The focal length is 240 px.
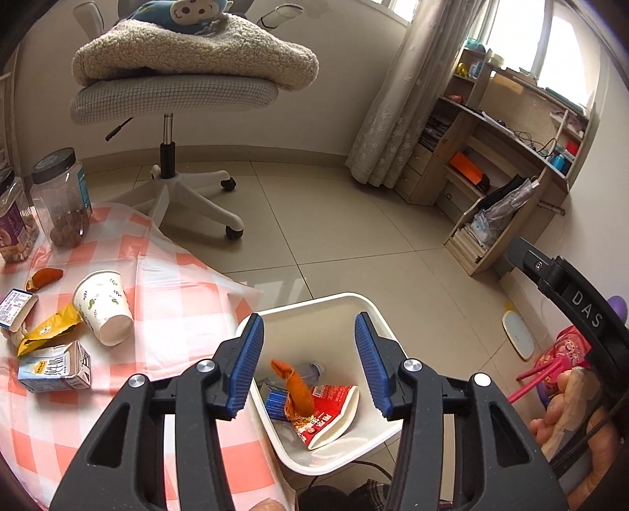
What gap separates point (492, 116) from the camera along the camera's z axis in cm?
102.9

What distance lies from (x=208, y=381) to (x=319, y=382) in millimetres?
487

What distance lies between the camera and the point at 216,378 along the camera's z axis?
0.231 ft

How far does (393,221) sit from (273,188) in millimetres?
617

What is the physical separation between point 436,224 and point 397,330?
3.069 ft

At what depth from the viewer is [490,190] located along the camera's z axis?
1.125 metres

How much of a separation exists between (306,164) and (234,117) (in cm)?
51.5

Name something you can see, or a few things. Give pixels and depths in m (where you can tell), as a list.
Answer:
- milk carton (55, 368)
- counter (177, 311): 0.281 m
- white bin (315, 305): 0.357 m
- paper cup (104, 307): 0.198 m
- orange peel (297, 389)
- yellow wrapper (49, 328)

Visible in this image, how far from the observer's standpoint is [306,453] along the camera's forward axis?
31.1cm

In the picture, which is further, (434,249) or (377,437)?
(434,249)

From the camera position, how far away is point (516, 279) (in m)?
0.996

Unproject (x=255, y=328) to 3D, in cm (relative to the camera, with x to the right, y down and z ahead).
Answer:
(-2.4, 3.0, 10.3)

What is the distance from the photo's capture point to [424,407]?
0.179 feet

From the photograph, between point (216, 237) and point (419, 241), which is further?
point (419, 241)

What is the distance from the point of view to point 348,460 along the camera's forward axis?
20.1cm

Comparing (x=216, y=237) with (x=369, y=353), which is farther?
(x=216, y=237)

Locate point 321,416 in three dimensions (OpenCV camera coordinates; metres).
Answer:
(0.023, 0.285, 0.376)

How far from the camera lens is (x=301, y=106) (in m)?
1.096
